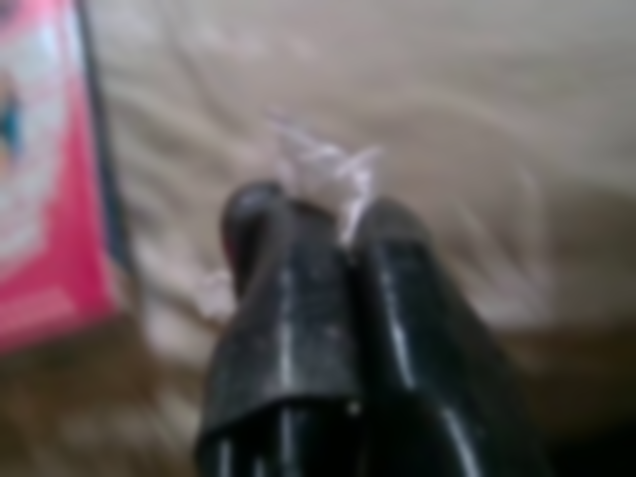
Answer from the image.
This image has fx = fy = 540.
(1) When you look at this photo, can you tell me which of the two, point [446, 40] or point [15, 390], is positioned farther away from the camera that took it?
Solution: Point [446, 40]
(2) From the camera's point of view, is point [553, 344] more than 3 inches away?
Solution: Yes
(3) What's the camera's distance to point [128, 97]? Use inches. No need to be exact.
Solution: 9 inches
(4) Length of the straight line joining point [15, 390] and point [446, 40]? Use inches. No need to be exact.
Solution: 8 inches
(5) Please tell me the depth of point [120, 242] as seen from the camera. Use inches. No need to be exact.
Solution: 7 inches
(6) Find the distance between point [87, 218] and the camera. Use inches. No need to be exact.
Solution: 7 inches
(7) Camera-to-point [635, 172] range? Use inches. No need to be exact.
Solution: 8 inches
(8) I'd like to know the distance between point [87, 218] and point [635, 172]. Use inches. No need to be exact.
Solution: 8 inches
